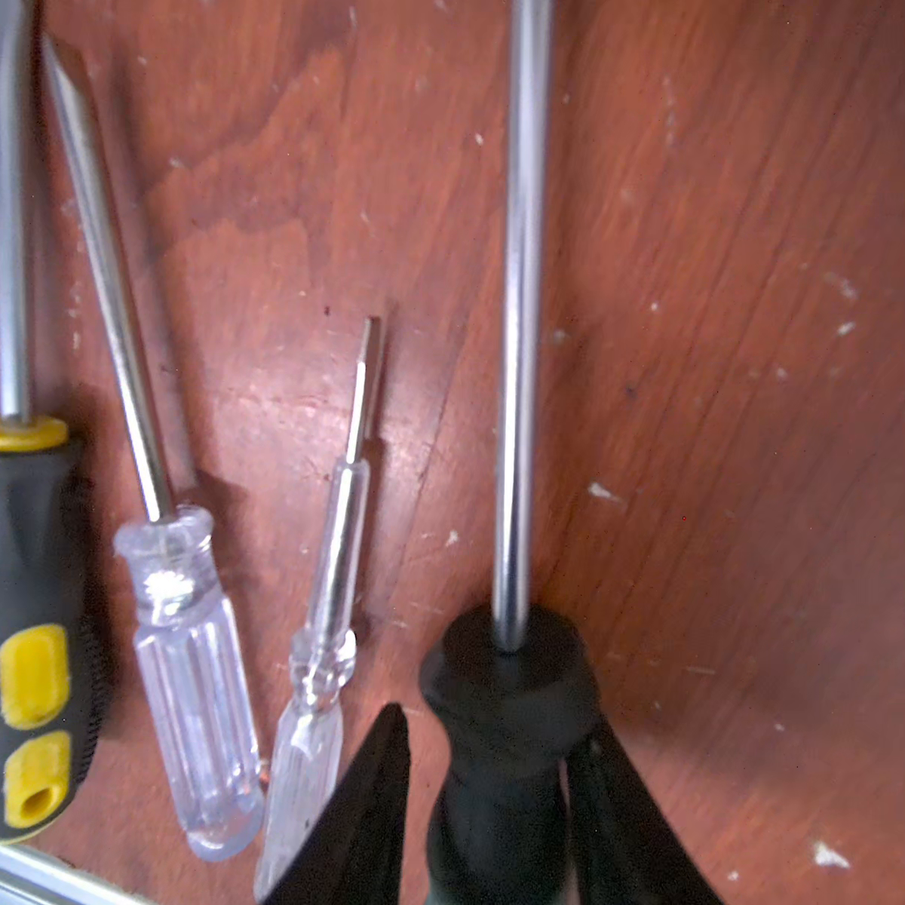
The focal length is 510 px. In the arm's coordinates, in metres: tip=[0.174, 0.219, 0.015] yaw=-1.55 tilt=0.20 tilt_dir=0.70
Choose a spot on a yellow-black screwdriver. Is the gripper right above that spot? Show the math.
Yellow-black screwdriver: at (16, 627)
Spot straight below the gripper: (505, 703)
Offset right in the picture ≈ -0.091 m
Offset up in the picture ≈ 0.018 m
Picture right, in the arm's axes = (cos(yaw), sin(yaw)) = (cos(-1.55), sin(-1.55)) = (0.021, -1.000)
Picture up, in the arm's axes = (-sin(yaw), cos(yaw)) = (1.000, 0.021)
Move = offset right * picture right + offset up * picture up = -0.091 * (0.021, -1.000) + 0.018 * (1.000, 0.021) = (0.016, 0.091) m
Target = tip + move = (0.174, 0.219) + (0.016, 0.091) = (0.190, 0.310) m
Distance to move = sqrt(0.016^2 + 0.091^2) = 0.092 m
Lined up (within 0.02 m)? 0.092 >= 0.02, so no
